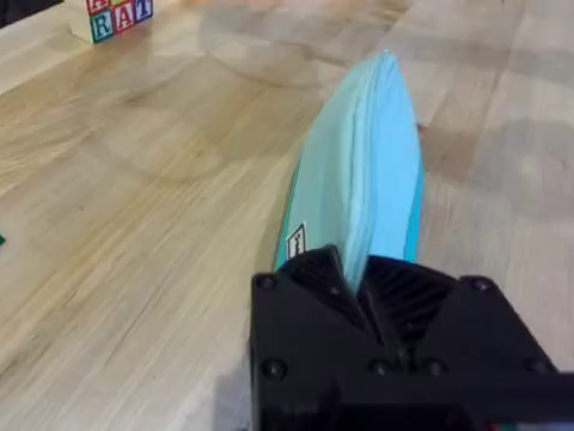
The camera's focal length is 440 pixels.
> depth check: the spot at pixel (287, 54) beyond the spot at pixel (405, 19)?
No
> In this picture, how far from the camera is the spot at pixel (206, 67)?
Maybe 41.7 centimetres.
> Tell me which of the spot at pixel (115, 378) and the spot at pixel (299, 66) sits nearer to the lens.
The spot at pixel (115, 378) is the nearer one.
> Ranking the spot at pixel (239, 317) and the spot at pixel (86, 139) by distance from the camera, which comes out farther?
The spot at pixel (86, 139) is more distant.
